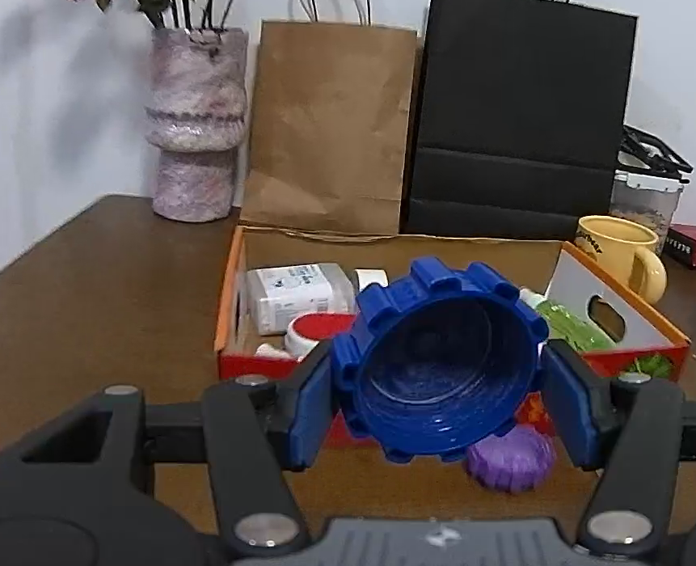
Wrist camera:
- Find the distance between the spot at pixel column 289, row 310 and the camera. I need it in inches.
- It's about 19.4 inches away.
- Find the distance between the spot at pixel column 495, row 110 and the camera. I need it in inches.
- It's about 26.6 inches away.
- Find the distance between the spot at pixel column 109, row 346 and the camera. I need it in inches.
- It's about 18.4 inches away.
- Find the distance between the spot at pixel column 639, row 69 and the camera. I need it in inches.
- It's about 29.2 inches away.
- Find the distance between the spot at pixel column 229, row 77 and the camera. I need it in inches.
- It's about 27.2 inches away.
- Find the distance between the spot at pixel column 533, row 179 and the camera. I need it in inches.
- It's about 27.5 inches away.
